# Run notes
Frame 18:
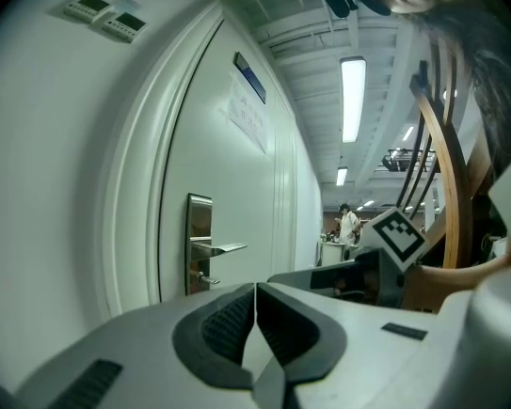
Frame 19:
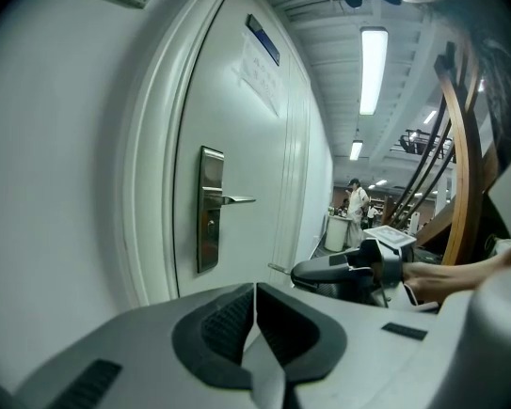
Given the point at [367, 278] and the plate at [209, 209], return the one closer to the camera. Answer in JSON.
{"answer": "point at [367, 278]"}

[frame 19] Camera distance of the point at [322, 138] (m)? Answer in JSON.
{"answer_m": 1.776}

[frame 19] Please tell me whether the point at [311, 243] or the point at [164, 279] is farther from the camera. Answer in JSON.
{"answer": "point at [311, 243]"}

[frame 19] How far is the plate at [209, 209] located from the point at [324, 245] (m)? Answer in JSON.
{"answer_m": 3.159}

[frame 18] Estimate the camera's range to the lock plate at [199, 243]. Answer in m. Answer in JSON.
{"answer_m": 0.309}

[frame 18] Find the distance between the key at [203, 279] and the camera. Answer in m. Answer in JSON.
{"answer_m": 0.307}

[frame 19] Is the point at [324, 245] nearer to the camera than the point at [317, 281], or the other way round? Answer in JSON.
{"answer": "point at [317, 281]"}

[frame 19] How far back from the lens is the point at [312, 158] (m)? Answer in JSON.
{"answer_m": 1.321}

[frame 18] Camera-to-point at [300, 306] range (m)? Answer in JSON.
{"answer_m": 0.065}

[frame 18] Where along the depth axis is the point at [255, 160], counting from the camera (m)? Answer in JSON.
{"answer_m": 0.578}

